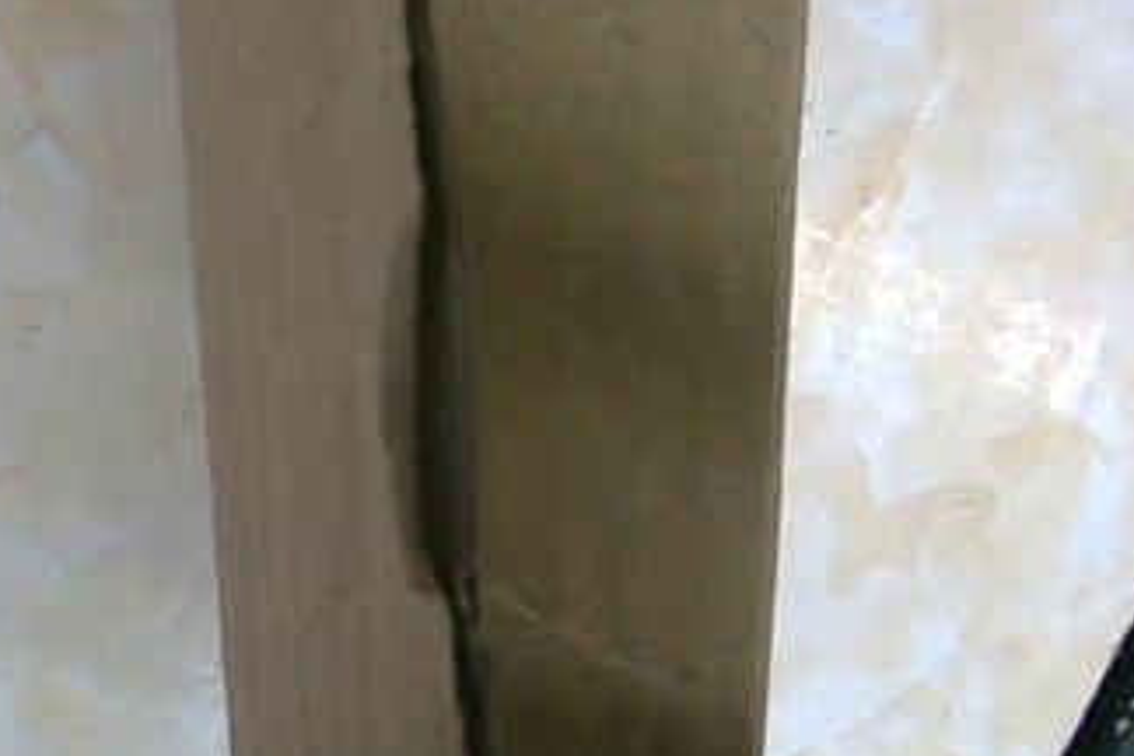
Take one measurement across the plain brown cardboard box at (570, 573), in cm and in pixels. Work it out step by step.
Actual size ≈ 3.0 cm
Opposite edges: (222, 573), (771, 573)
Apparent size = 771 - 222 = 549 px
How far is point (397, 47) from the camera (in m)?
0.067
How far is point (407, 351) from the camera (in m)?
0.072
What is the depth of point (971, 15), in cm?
19.7
